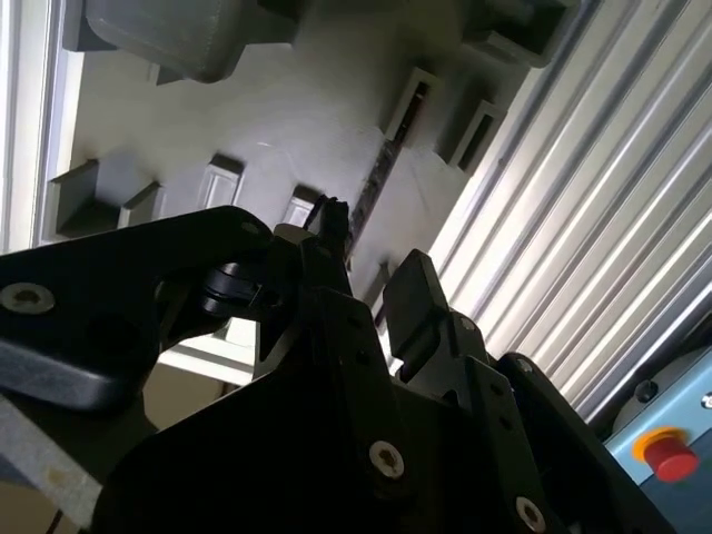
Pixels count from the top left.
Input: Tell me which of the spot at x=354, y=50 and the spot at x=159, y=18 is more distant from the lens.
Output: The spot at x=354, y=50
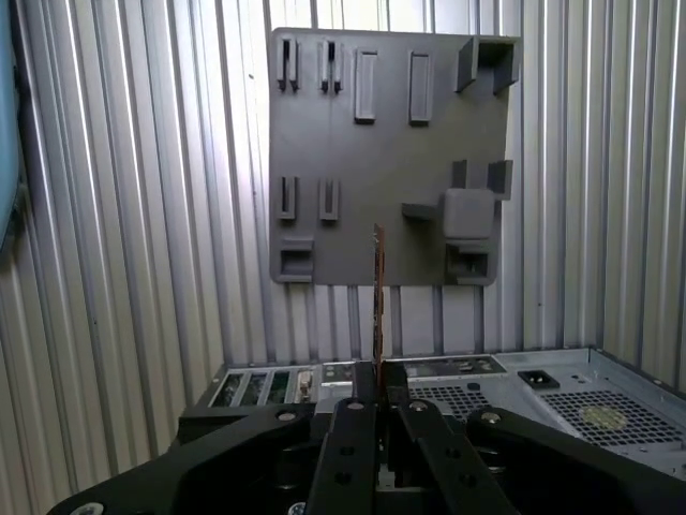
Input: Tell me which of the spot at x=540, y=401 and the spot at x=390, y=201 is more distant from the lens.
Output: The spot at x=390, y=201
